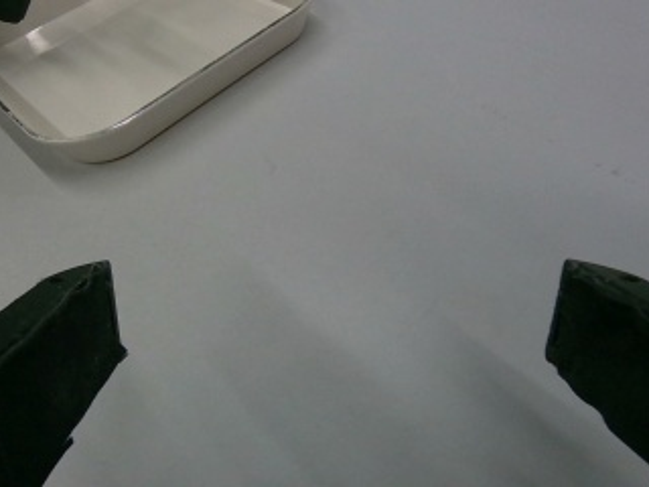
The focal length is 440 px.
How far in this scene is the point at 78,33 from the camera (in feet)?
0.763

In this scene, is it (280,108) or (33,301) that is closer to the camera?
(33,301)

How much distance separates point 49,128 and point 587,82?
0.226 metres

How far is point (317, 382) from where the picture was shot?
0.118m

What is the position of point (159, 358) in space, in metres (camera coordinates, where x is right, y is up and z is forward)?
(-0.048, -0.033, 0.124)

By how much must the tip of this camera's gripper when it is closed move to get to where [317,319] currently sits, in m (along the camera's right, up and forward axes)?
(-0.002, -0.016, 0.016)

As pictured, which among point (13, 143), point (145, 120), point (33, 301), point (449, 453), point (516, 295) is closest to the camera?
point (33, 301)

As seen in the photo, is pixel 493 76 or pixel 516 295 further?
pixel 493 76

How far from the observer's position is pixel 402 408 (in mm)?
113

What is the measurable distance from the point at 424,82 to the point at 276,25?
6.8 centimetres

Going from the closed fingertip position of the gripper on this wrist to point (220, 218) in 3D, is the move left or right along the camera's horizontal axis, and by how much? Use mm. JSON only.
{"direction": "left", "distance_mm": 37}

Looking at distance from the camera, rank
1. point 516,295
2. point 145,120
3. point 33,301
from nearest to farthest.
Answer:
point 33,301
point 516,295
point 145,120

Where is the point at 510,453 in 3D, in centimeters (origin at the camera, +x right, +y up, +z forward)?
(4.3, -4.9, 10.6)

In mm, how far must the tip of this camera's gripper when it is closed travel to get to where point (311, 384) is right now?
32

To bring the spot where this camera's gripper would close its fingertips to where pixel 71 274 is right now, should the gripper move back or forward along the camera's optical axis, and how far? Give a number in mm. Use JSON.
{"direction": "back", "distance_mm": 35}

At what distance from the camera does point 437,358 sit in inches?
4.75

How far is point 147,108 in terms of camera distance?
16.2 centimetres

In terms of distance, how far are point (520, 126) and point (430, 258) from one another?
0.070 m

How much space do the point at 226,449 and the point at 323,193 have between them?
8.8 centimetres

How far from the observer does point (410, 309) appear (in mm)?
129

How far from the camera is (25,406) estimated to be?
0.192 ft

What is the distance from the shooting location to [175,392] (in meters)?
0.118

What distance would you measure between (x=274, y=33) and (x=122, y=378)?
0.153 m

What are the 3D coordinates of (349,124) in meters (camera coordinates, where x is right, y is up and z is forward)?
(0.010, 0.047, 0.177)

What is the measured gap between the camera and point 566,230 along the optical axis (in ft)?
0.466

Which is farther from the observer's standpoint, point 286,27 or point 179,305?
point 286,27

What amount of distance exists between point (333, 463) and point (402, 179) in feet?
0.313
